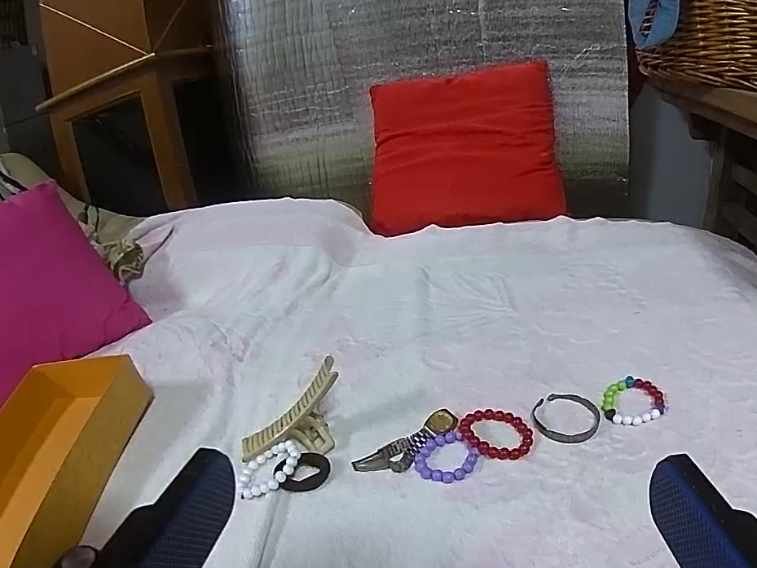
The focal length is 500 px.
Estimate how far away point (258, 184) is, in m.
1.280
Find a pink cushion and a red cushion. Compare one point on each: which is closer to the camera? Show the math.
Pink cushion: pixel (6, 295), depth: about 55.7 cm
Red cushion: pixel (467, 152), depth: about 100.5 cm
Depths: 55.7 < 100.5
Closer: pink cushion
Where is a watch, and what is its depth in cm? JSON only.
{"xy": [402, 450], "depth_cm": 42.2}
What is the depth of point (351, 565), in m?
0.328
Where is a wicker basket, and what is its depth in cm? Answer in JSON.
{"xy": [740, 26], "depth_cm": 58.3}
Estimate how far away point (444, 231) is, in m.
0.887
